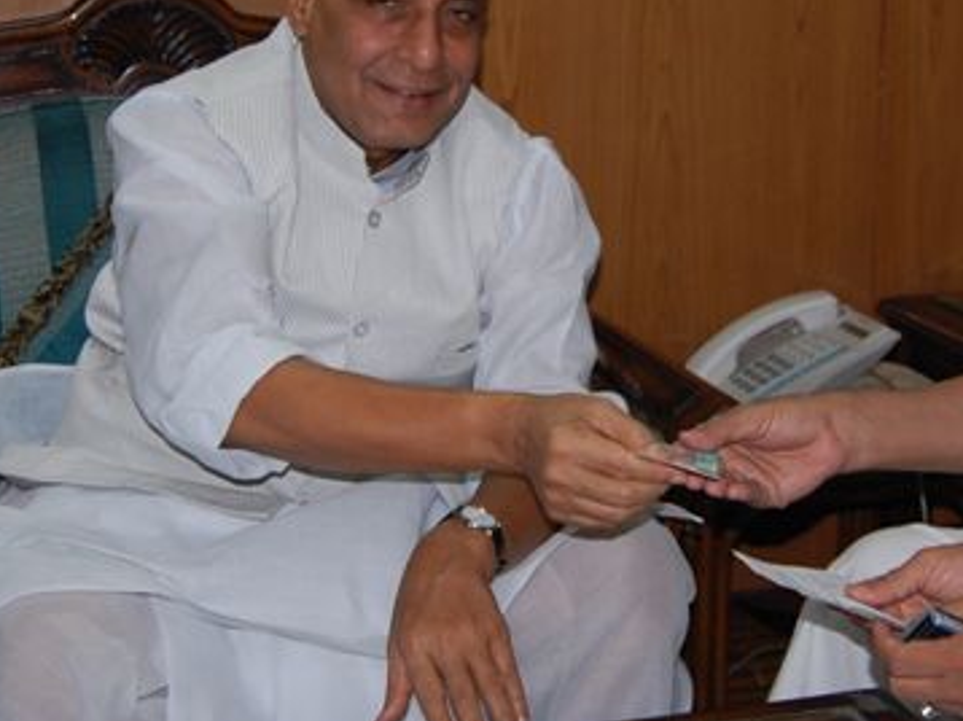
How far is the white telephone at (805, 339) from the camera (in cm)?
338.3
